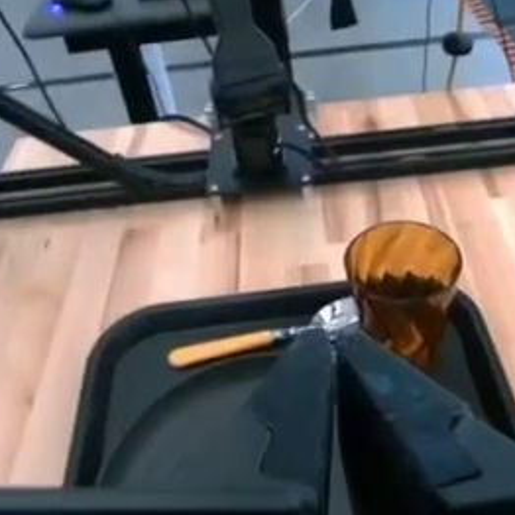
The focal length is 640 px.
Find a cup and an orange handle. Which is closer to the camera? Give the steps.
Cup: at (403, 258), depth: about 53.0 cm
Orange handle: at (207, 350), depth: about 58.9 cm
Depths: 53.0 < 58.9
Closer to the camera: cup
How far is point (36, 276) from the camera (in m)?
0.706
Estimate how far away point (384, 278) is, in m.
0.533
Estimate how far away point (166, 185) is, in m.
0.763
